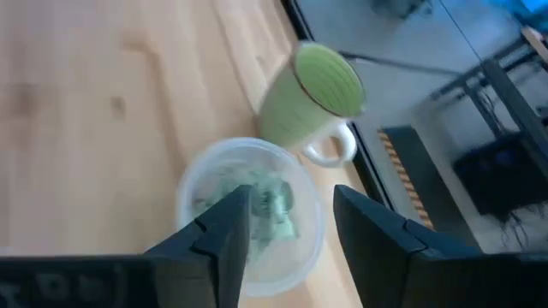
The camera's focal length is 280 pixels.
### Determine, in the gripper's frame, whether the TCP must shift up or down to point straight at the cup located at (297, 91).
up

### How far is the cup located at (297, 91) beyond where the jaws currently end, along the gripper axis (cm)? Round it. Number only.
15

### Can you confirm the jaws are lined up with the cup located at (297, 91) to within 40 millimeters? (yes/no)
yes

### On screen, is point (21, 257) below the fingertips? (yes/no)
yes

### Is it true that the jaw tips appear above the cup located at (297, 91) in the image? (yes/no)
no

